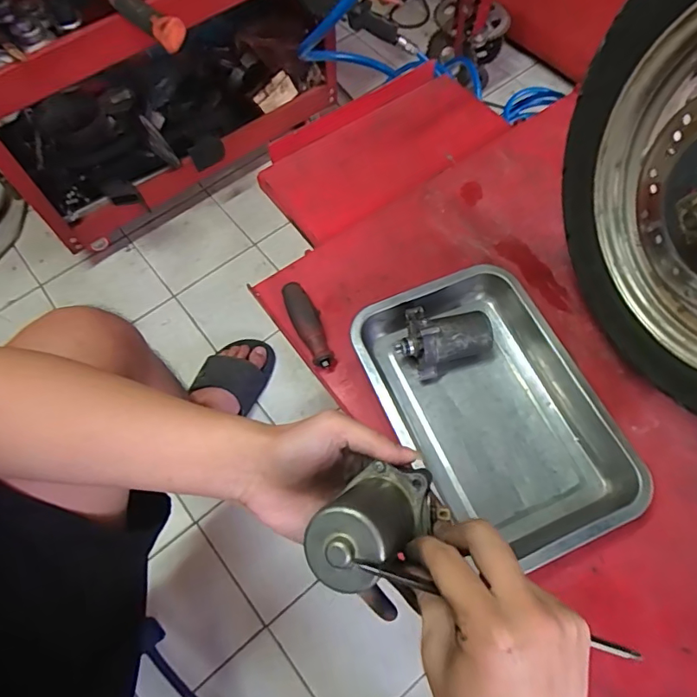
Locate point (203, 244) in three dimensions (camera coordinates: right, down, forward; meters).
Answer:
(-0.316, -0.228, 1.083)

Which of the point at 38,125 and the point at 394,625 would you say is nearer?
the point at 394,625

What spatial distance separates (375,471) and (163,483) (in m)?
0.148

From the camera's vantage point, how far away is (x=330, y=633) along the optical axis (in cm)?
76.3

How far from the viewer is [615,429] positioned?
1.683ft

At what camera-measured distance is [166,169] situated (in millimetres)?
1022

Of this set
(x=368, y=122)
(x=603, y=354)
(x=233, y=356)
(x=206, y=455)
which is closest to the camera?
(x=206, y=455)

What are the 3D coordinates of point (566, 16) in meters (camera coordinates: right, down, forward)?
(0.505, -0.768, 1.147)

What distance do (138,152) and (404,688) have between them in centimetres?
108.7

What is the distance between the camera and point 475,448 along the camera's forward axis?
54.8 cm

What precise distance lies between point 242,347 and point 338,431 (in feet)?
2.107

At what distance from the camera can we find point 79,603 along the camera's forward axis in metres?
0.410

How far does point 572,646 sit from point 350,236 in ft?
1.722

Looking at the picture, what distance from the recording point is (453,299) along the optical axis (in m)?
0.606

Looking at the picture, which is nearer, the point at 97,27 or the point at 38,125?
the point at 97,27

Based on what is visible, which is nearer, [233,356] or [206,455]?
[206,455]

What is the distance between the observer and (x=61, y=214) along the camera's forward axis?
0.950 meters

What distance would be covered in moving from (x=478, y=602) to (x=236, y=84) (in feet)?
3.802

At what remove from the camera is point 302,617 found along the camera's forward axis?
771 mm

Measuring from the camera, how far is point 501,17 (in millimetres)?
1133

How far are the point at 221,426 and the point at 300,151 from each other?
21.34 inches

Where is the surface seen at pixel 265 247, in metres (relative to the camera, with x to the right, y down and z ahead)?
(-0.182, -0.220, 1.081)

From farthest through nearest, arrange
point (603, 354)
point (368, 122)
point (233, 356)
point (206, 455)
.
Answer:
point (233, 356) → point (368, 122) → point (603, 354) → point (206, 455)
